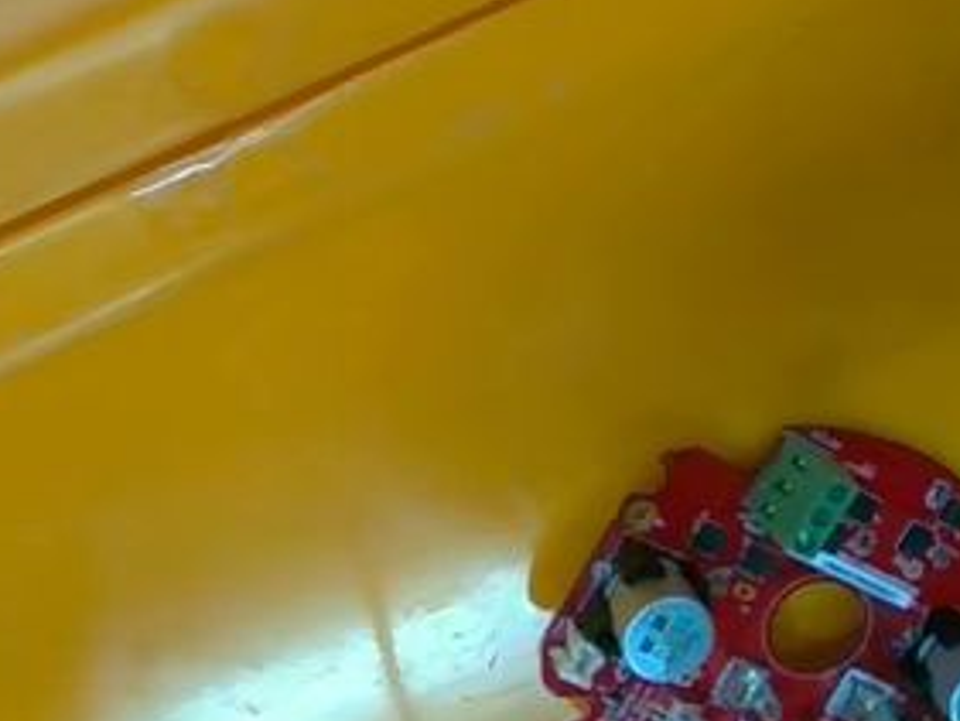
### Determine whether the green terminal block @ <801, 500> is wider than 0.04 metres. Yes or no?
No.

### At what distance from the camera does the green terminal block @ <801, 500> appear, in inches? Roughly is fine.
Close to 9 inches.

